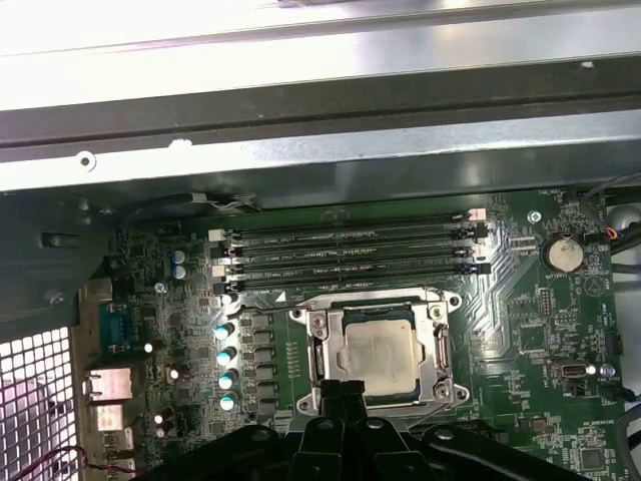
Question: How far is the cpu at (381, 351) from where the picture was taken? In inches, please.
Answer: 9.0

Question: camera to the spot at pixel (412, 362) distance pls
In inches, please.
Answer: 9.0

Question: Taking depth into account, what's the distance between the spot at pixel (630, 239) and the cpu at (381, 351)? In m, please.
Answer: 0.170

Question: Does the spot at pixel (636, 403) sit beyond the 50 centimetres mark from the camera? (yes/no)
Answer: no

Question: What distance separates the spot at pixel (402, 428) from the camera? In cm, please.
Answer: 11.3

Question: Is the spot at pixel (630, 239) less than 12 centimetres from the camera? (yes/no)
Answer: no

